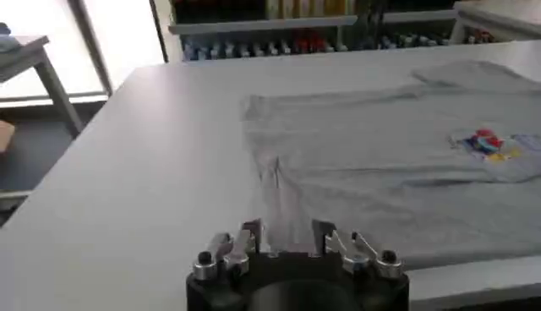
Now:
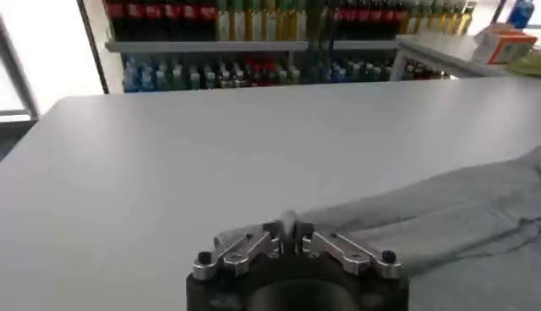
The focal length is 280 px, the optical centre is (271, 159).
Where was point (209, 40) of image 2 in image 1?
[260, 18]
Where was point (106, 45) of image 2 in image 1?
[169, 28]
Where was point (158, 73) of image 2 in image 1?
[212, 52]
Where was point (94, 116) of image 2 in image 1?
[163, 79]
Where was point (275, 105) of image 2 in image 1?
[315, 69]
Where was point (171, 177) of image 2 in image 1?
[223, 121]
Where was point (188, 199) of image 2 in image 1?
[237, 135]
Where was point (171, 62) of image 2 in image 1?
[224, 42]
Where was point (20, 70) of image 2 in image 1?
[100, 56]
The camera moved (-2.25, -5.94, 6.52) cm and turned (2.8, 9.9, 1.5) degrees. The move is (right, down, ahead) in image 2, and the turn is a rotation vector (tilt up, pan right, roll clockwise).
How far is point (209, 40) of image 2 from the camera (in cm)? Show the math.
In image 1: (260, 18)
Lens distortion: small
Corrected for the turn = (260, 18) rotated by (-2.8, -9.9, -1.5) degrees = (208, 33)
Parallax in y = 33 - 40 = -7 px, too small to triangulate
Depth ~ 123.3 cm
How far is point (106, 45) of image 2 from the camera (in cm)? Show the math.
In image 1: (169, 28)
Lens distortion: small
Corrected for the turn = (169, 28) rotated by (-2.8, -9.9, -1.5) degrees = (109, 38)
Parallax in y = 38 - 45 = -7 px, too small to triangulate
Depth ~ 113.5 cm
